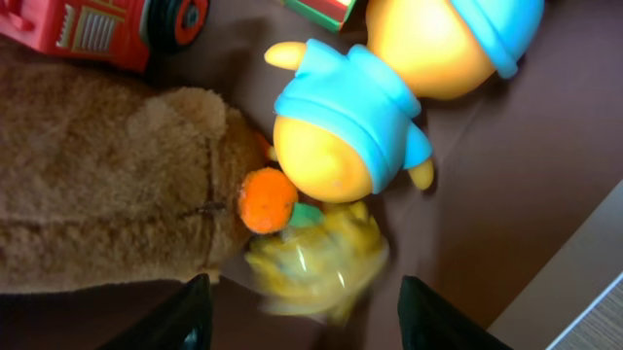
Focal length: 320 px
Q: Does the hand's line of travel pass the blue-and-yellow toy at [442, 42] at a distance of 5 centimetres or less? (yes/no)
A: no
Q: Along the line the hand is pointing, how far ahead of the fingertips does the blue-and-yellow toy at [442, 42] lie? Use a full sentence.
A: The forward offset of the blue-and-yellow toy at [442, 42] from the gripper's fingertips along the tool axis is 1.3 inches.
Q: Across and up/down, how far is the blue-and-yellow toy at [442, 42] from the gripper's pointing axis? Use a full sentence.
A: To line the gripper up with the blue-and-yellow toy at [442, 42] in its own frame, it should move 1.6 inches to the right and 2.7 inches up.
